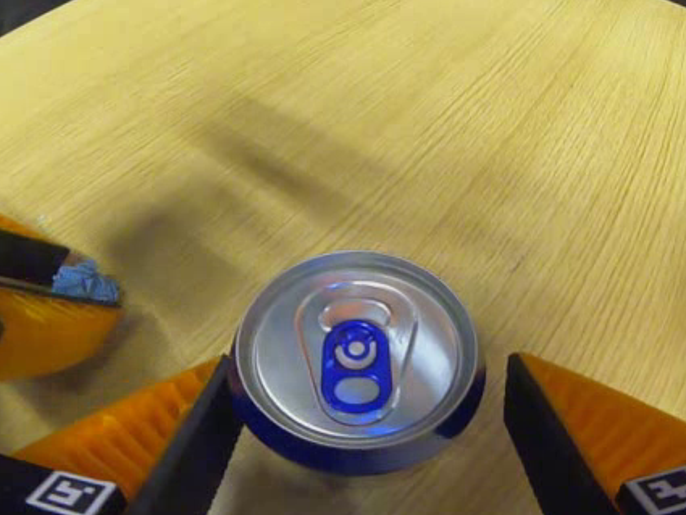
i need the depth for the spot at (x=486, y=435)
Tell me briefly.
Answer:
Approximately 20.5 centimetres.
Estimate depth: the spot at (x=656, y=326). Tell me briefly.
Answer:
Depth: 22.5 centimetres.
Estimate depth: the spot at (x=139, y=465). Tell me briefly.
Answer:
Depth: 10.3 centimetres.
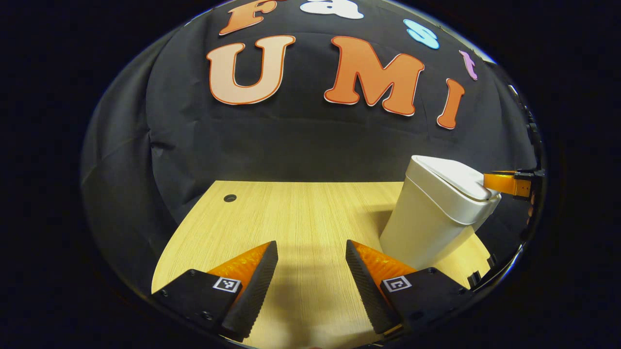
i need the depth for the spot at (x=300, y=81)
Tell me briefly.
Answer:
Approximately 38.5 centimetres.
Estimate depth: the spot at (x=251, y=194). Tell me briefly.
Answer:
Depth: 57.0 centimetres.
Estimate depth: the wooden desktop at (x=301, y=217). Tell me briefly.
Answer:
Depth: 50.6 centimetres.
